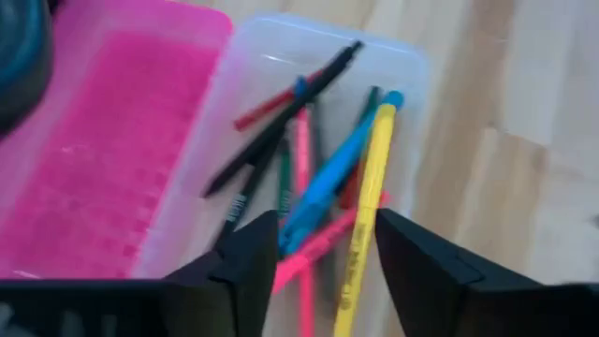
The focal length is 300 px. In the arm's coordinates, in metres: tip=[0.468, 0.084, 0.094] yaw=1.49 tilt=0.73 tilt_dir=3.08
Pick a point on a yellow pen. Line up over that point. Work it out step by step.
Yellow pen: at (364, 211)
Going straight down, the gripper lands at: (321, 250)
Gap right in the image ≈ 0.026 m
Gap up in the image ≈ 0.023 m
Image right, in the arm's axes = (cos(yaw), sin(yaw)) = (cos(1.49), sin(1.49)) = (0.081, 0.997)
Image up, in the arm's axes = (-sin(yaw), cos(yaw)) = (-0.997, 0.081)
Move = gap right * image right + gap up * image up = 0.026 * (0.081, 0.997) + 0.023 * (-0.997, 0.081) = (-0.021, 0.028) m
Target = tip + move = (0.468, 0.084) + (-0.021, 0.028) = (0.447, 0.112) m
Distance to move = sqrt((-0.021)^2 + 0.028^2) = 0.035 m
Lined up before the move (within 0.02 m)? 0.035 >= 0.02, so no
